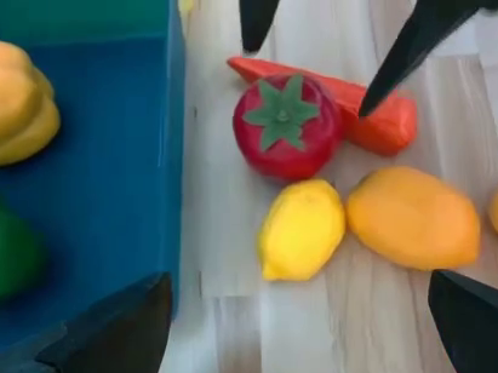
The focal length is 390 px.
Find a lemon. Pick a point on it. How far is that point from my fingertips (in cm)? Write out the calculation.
Where the fingertips would meet: pixel (302, 290), depth ~ 11.0 cm
Lemon: pixel (303, 228), depth ~ 22.3 cm
Forward = object depth - fingertip depth = 22.3 - 11.0 = 11.3 cm
Right of the fingertips ~ 1.1 cm
Down from the fingertips ~ -1.6 cm
Straight-line distance = sqrt(forward**2 + right**2 + down**2) = sqrt(11.3**2 + 1.1**2 + (-1.6)**2) = 11.5 cm
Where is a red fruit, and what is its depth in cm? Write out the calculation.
Position in the image: (287, 121)
Opposite edges: (249, 88), (324, 164)
Apparent span = sqrt((324 - 249)**2 + (164 - 88)**2) = 107 px
Physical span ~ 6.5 cm
Depth = focal length * physical span / apparent span = 390 * 6.5 / 107 = 23.7 cm
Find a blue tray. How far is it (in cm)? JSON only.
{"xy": [93, 191], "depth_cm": 28.3}
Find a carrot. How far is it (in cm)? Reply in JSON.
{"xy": [384, 132], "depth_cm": 25.8}
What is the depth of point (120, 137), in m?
0.295
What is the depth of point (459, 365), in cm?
9.4
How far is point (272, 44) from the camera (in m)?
0.312
